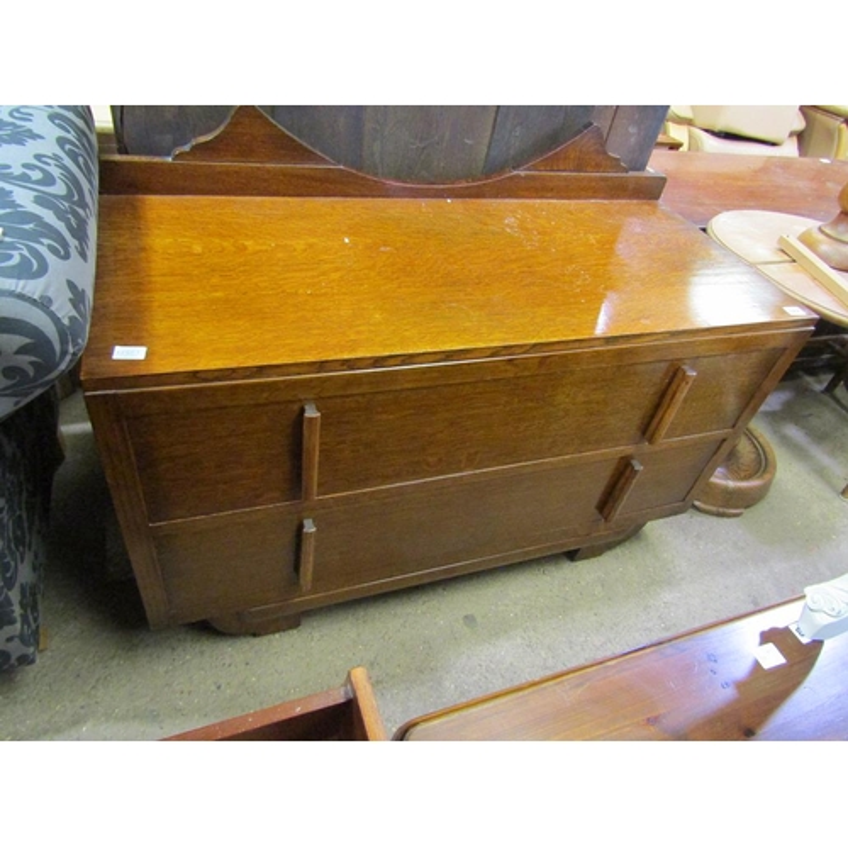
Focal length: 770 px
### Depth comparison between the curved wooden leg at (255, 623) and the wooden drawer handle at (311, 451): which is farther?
The curved wooden leg, it's more distant.

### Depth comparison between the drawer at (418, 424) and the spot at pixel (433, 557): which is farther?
The spot at pixel (433, 557), it's more distant.

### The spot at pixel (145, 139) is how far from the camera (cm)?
117.9 centimetres.

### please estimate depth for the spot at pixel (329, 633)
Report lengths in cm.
139.5 centimetres from the camera.

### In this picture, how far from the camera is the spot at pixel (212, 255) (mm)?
About 1074 millimetres from the camera.

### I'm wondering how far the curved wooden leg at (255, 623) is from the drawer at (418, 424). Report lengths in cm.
About 49.1 centimetres, straight-line.

